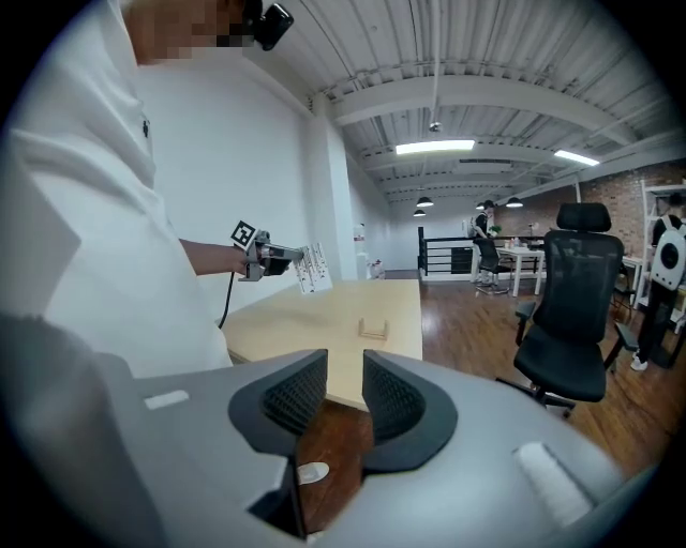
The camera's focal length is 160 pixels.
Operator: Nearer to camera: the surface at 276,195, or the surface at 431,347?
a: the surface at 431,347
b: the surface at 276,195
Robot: b
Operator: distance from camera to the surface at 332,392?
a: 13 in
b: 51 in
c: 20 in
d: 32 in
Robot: a
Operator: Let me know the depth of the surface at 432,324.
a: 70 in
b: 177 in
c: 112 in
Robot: a
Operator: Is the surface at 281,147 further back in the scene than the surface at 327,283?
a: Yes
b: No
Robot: a
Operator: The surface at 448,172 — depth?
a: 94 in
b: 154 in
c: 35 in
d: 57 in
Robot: b
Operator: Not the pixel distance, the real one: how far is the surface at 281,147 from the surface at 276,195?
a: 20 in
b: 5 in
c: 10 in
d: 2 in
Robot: a
